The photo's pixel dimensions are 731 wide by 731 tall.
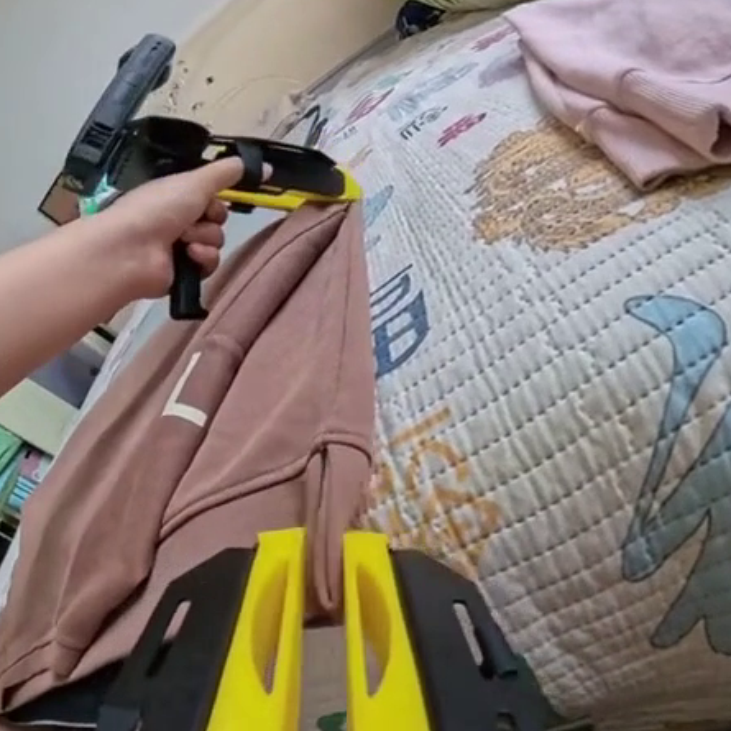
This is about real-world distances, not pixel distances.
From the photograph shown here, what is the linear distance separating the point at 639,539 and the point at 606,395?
2.43 inches

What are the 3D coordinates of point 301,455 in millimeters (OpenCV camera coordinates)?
(-31, 43, 223)

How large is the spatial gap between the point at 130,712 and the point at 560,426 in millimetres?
181

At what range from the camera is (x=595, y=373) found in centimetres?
18.3

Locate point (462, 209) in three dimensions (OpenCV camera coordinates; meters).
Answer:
(0.069, -0.114, 0.335)

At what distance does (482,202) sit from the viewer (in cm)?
32.1

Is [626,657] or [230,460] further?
[230,460]

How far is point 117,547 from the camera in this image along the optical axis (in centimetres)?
26.0

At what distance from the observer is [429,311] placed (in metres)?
0.27

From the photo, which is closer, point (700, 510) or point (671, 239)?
point (700, 510)

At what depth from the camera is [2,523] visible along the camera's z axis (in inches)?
91.29

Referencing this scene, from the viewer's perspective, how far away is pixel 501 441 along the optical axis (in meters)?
0.20

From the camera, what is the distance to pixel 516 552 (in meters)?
0.18

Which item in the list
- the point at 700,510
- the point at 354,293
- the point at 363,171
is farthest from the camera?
the point at 363,171

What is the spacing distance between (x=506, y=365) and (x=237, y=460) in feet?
0.50

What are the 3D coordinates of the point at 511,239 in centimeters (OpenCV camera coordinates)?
(8.3, -7.6, 26.7)

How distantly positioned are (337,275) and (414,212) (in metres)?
0.09

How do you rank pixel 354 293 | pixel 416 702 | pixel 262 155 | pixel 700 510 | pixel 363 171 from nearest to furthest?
pixel 416 702, pixel 700 510, pixel 354 293, pixel 262 155, pixel 363 171

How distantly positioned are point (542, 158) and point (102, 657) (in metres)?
0.45

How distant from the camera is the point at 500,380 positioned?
209 millimetres

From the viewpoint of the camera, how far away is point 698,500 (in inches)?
6.19

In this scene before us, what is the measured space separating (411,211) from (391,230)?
0.078ft

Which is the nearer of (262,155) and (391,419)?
(391,419)
